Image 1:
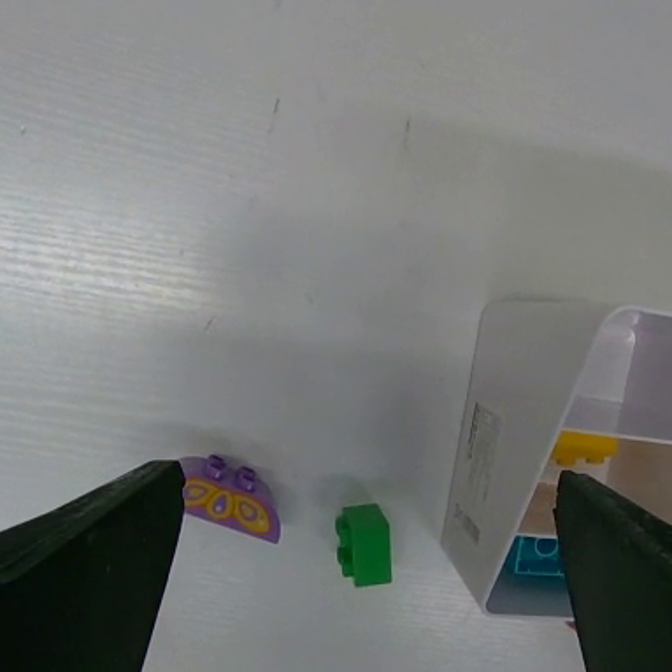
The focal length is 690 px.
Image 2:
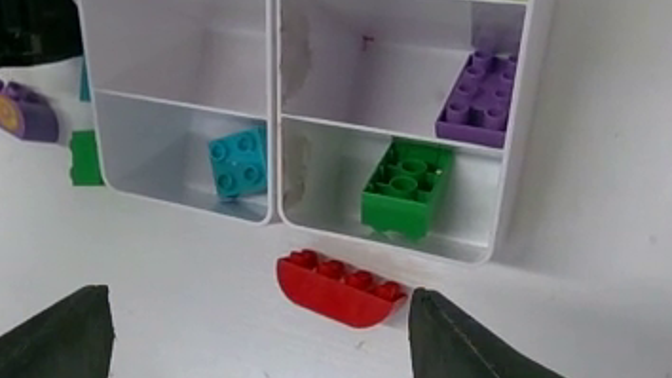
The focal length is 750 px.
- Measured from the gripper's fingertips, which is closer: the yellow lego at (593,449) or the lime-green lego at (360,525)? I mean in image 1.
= lime-green lego
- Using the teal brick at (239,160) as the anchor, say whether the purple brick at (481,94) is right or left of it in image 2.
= right
